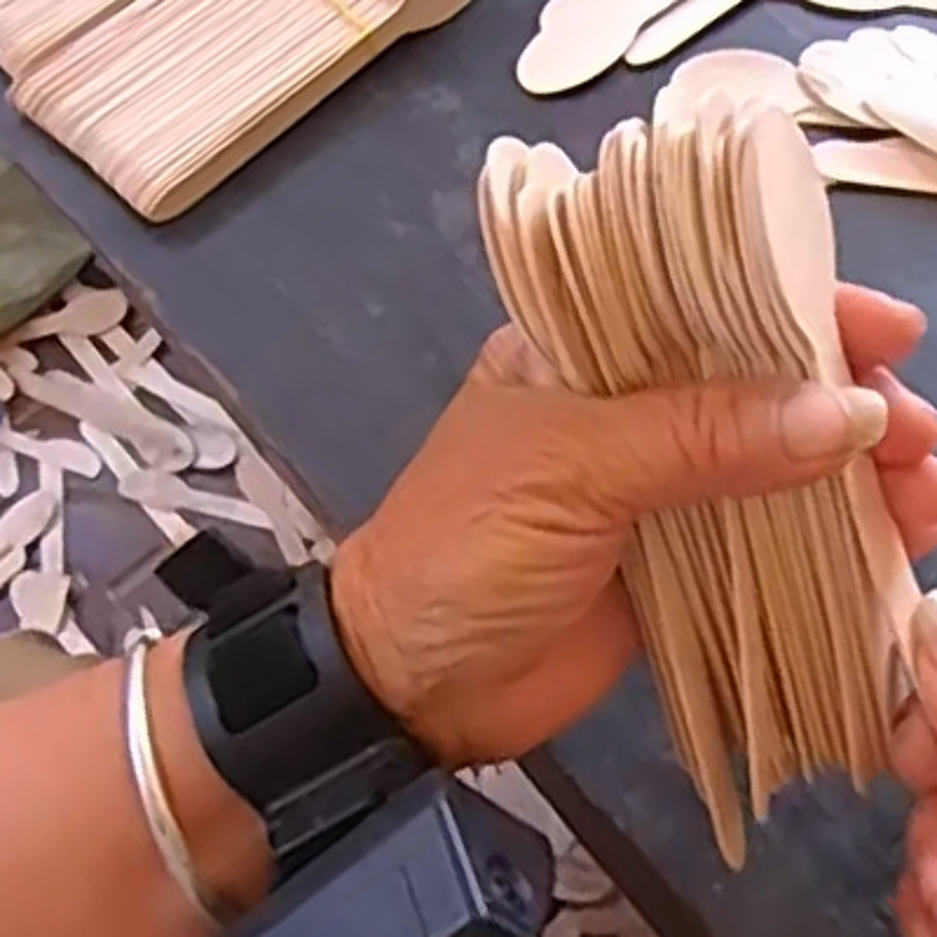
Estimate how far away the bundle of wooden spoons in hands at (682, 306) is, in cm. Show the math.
Endpoints: (618, 127), (870, 782)
Actual span ~ 15.0 cm
Apparent span = sqrt((870 - 618)**2 + (782 - 127)**2) = 702 px
Focal length ~ 1320 px
Distance = focal length * actual span / apparent span = 1320 * 15.0 / 702 = 28.2 cm
